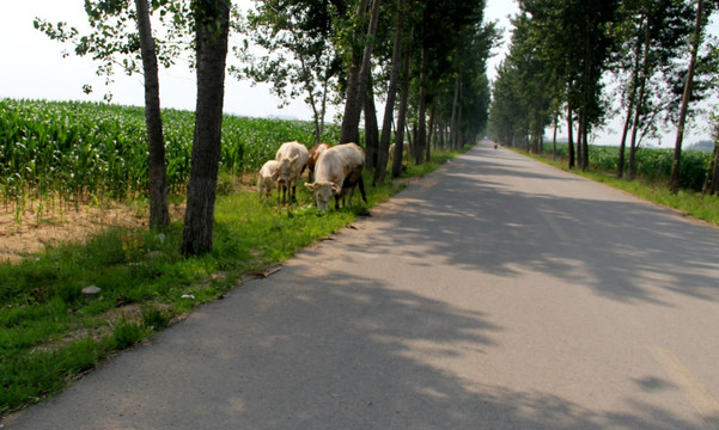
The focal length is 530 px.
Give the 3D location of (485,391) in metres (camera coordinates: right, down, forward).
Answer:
(0.96, 1.35, 4.05)

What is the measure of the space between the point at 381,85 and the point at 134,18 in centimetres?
2111

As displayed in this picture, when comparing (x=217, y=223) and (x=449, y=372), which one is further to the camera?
(x=217, y=223)

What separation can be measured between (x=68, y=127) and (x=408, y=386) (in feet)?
39.6

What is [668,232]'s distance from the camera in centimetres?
1188

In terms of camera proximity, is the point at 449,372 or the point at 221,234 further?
the point at 221,234

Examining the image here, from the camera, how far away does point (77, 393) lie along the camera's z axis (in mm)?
3764

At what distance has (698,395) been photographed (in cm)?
410

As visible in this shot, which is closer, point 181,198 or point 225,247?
point 225,247

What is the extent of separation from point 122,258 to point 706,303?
7.69 metres

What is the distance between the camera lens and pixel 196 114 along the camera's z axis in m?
7.58

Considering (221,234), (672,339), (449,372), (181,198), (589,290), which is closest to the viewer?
(449,372)

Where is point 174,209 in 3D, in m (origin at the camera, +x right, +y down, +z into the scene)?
(-4.10, -0.12, 11.73)

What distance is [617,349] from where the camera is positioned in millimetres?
4992

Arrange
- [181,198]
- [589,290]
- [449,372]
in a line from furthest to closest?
1. [181,198]
2. [589,290]
3. [449,372]

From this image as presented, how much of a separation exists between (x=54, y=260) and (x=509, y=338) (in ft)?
19.2

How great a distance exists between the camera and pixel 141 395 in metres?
3.77

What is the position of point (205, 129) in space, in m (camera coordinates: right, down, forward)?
(-2.16, -1.20, 7.44)

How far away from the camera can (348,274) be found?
7383 millimetres

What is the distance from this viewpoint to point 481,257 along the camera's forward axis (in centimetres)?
861

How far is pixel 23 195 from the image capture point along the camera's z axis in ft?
34.2

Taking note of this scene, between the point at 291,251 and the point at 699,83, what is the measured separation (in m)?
27.1

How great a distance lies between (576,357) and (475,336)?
0.92m
